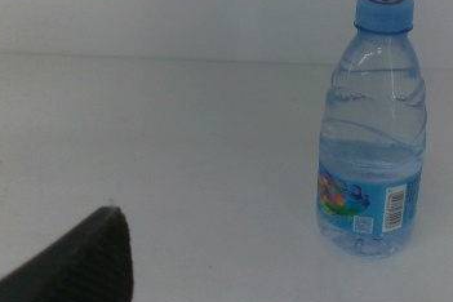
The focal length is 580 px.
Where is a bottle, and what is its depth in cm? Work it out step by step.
Pixel: (372, 134)
Edge pixels: (323, 118), (425, 129)
Size in pixels = sqrt((425 - 323)**2 + (129 - 118)**2) = 103 px
Physical size ~ 6.2 cm
Depth = focal length * physical size / size in pixels = 580 * 6.2 / 103 = 34.9 cm
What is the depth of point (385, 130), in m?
0.341
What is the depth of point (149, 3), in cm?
63.1
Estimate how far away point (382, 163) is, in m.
0.346
